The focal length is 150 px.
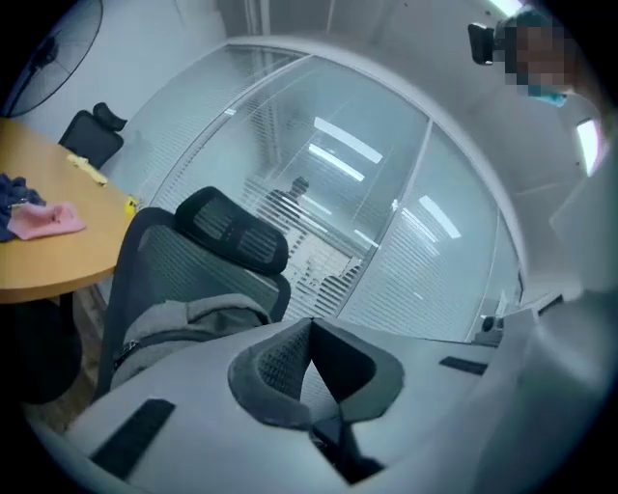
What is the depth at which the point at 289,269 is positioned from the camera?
1.899ft

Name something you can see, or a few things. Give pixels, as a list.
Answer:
- bag (183, 323)

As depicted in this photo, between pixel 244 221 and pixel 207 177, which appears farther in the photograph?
pixel 207 177

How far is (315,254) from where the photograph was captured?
59.5cm

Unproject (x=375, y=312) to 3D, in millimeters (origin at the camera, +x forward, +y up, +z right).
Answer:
(597, -308, 299)

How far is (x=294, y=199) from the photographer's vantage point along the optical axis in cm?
60.1

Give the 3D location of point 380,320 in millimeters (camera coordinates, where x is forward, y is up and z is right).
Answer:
(597, -357, 334)

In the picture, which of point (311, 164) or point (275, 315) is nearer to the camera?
point (275, 315)

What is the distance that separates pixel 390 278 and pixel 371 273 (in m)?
0.106

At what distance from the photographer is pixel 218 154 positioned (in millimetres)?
581

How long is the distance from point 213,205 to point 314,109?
0.762m

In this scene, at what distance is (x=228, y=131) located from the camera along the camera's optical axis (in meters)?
0.590

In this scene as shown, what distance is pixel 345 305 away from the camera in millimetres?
590

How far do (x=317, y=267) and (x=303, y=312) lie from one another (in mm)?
196

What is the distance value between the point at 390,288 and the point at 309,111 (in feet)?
3.303

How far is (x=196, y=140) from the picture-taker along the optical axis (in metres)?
0.552

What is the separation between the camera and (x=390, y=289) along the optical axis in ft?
1.995
